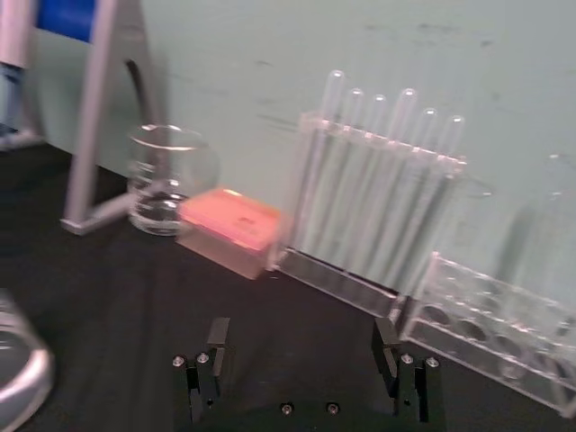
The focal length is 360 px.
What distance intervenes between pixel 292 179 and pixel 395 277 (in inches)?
6.90

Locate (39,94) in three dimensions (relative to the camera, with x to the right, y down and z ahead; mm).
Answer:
(-415, -206, 591)

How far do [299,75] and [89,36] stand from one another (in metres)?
0.227

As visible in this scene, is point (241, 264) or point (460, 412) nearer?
point (460, 412)

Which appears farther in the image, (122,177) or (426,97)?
(122,177)

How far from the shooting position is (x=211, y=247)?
41.4 cm

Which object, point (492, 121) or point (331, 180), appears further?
point (331, 180)

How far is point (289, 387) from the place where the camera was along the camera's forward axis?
0.949ft

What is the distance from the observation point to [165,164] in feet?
1.308

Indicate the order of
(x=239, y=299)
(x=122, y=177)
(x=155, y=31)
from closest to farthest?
(x=239, y=299)
(x=155, y=31)
(x=122, y=177)

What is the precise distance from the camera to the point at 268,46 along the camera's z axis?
1.321ft

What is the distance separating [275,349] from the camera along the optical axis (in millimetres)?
320

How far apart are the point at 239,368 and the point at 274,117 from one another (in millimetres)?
283

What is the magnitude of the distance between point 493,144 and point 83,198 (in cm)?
43.9

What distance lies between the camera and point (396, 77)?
35.8cm

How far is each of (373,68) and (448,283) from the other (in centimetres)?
23.5

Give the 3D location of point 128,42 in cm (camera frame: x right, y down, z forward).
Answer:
(-16.9, -18.7, 37.8)

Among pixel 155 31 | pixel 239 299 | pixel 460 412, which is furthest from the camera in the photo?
pixel 155 31

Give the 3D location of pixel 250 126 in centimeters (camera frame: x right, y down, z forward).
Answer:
(-4.4, -11.3, 44.7)

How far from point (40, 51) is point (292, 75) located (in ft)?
1.436

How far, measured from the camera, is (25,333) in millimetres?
249

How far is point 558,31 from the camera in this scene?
0.962ft

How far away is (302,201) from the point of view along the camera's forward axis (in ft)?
1.455
